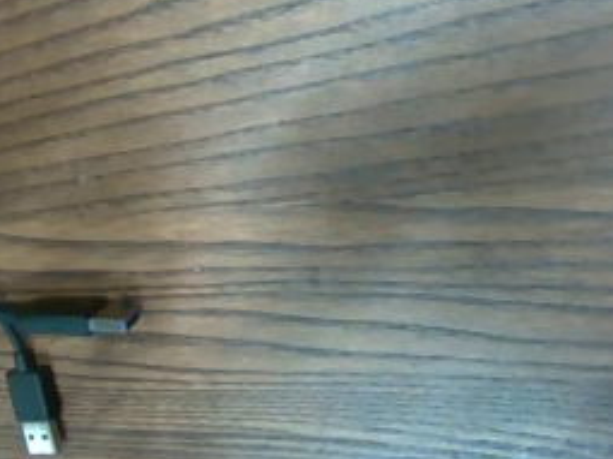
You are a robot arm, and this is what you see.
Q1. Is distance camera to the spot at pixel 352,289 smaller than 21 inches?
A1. Yes.

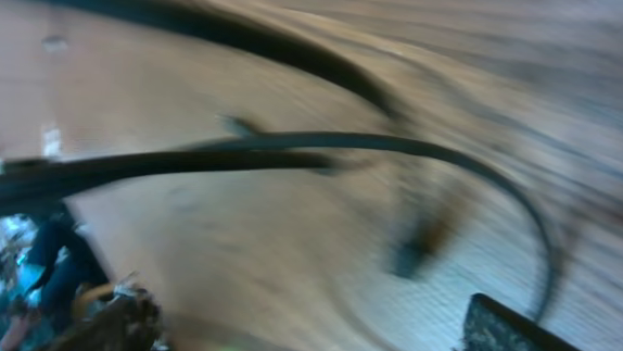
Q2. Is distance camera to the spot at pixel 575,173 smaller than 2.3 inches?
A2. No.

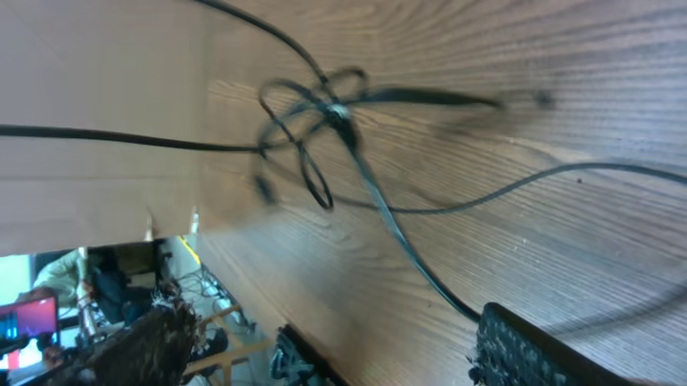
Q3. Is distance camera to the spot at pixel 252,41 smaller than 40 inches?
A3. Yes.

